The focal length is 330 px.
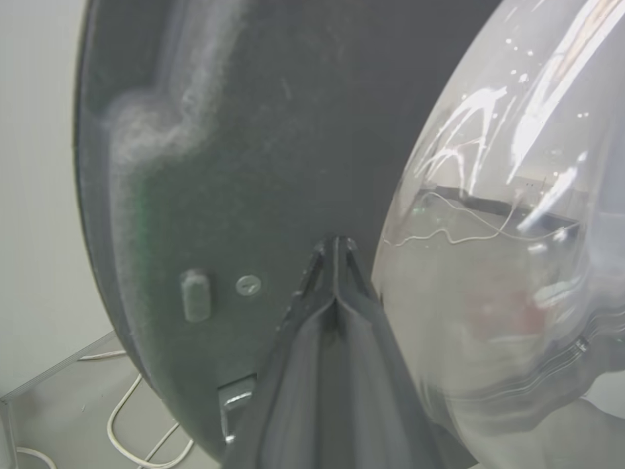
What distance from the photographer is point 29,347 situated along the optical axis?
671 millimetres

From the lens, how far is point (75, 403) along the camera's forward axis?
0.700 meters

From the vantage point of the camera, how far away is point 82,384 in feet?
2.412

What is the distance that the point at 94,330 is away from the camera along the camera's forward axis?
74.9 centimetres

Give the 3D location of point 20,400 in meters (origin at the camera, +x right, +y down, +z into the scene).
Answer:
(-0.608, 0.346, 0.715)

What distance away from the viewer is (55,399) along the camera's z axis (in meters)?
0.710

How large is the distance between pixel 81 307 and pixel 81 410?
20.3cm

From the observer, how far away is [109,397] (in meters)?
0.702

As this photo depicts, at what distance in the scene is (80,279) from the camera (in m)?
0.684

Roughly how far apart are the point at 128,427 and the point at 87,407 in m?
0.110

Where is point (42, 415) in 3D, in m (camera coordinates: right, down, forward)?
(-0.535, 0.360, 0.680)

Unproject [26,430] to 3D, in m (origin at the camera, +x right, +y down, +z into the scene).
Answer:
(-0.551, 0.377, 0.656)

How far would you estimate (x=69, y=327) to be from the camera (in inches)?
27.79

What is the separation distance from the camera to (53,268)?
2.137ft
